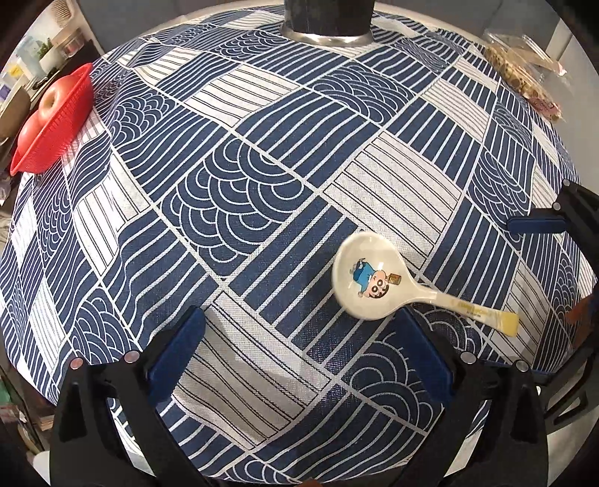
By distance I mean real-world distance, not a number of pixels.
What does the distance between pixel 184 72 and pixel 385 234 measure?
0.249 meters

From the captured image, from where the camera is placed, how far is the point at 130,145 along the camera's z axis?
0.470 ft

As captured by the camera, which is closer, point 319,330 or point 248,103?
point 319,330

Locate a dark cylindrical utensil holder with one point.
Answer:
[327,18]

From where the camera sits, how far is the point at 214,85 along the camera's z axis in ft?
0.526

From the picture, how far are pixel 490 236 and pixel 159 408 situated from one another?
0.248 m

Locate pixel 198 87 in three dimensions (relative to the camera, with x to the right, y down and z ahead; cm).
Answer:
(-9.2, -14.3, 16.1)

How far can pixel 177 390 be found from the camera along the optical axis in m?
0.098

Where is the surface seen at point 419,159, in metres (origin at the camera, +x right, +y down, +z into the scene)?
(0.085, -0.059, 0.138)

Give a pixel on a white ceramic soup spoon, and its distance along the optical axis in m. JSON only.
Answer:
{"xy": [378, 279], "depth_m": 0.110}

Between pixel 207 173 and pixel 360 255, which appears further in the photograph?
pixel 207 173

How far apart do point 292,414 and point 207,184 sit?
14.1cm

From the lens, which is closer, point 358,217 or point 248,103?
point 358,217

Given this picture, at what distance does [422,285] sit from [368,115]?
0.125 metres

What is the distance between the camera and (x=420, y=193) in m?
0.130

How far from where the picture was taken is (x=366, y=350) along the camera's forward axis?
0.107 metres

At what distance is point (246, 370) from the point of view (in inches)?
4.08

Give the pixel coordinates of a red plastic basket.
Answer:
(56,120)

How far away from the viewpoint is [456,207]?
0.421 feet

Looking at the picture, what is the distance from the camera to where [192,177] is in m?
0.134
